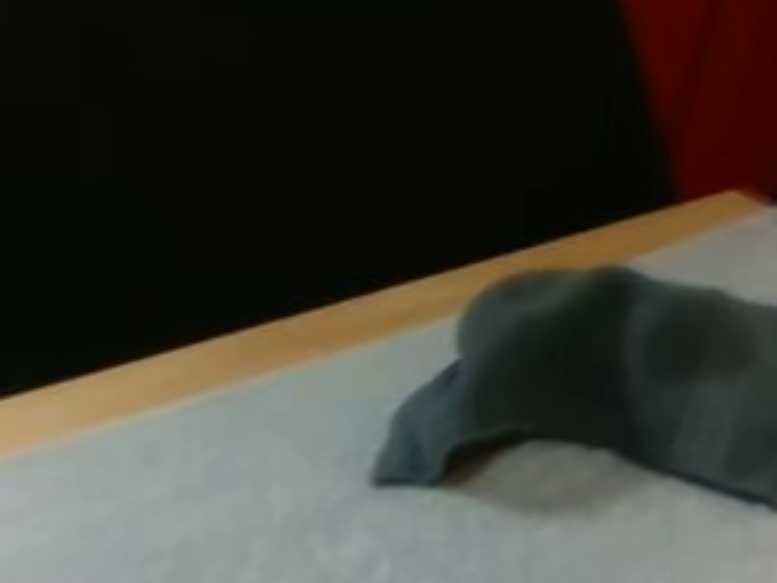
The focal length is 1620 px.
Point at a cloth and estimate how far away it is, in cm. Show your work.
Location: (719, 389)
Endpoints: (628, 458), (639, 274)
Apparent span = sqrt((639 - 628)^2 + (458 - 274)^2) = 184 px
Real span: about 8.6 cm
Distance from the camera = focal length * real span / apparent span = 1620 * 8.6 / 184 = 75.7 cm
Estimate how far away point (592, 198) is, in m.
1.258
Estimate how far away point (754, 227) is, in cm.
96.2
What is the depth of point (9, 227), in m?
1.021
